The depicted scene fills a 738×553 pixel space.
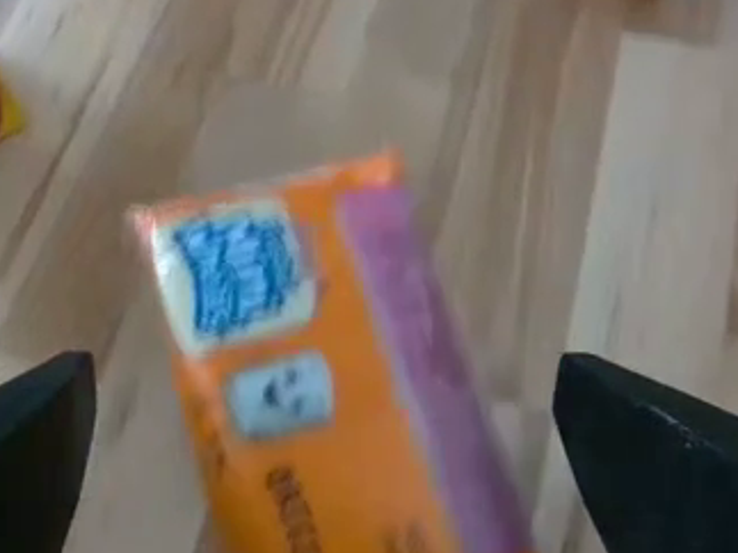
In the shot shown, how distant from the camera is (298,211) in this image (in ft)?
0.360

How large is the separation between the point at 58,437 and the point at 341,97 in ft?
0.645

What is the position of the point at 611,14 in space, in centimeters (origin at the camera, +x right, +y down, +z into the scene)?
(8.7, -9.6, 28.2)

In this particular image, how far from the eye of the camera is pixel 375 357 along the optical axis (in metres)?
0.099

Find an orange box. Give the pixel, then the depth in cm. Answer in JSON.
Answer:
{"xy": [332, 412], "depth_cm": 9.6}

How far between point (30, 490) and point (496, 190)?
197 millimetres

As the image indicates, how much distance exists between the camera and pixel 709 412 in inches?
3.61

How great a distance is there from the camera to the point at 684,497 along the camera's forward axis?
0.085m

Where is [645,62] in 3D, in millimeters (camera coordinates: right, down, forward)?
(96, -76, 274)

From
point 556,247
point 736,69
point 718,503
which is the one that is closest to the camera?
point 718,503

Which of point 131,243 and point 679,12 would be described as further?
point 679,12

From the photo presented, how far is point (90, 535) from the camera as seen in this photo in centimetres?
20.5

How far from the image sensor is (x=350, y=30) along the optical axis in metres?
0.274

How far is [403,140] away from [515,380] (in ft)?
0.290

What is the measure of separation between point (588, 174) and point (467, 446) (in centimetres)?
17.9

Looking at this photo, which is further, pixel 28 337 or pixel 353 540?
pixel 28 337

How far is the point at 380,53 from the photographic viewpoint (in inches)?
10.66

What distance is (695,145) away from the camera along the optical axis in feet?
0.863
